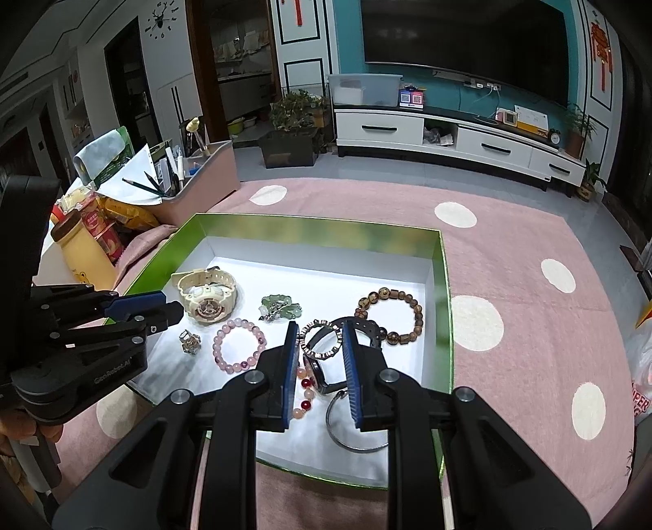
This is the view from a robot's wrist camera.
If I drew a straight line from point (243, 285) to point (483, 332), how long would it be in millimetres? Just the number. 267
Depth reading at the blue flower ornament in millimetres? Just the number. no blue flower ornament in view
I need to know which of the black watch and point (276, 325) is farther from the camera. point (276, 325)
